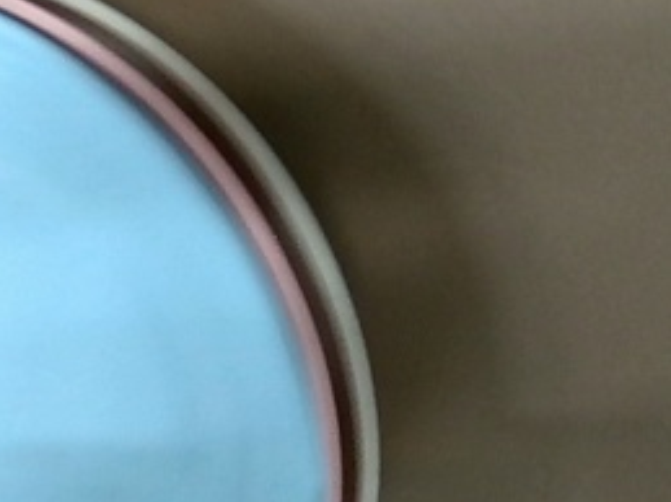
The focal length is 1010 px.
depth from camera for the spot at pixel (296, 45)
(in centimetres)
Approx. 20.2 cm.
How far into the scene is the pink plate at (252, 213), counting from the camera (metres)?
Approx. 0.185 m.
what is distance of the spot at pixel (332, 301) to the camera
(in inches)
Approx. 7.8 in.
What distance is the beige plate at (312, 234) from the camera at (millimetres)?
Approx. 200 mm.
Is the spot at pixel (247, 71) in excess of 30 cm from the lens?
No.
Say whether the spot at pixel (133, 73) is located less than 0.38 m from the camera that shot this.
Yes.
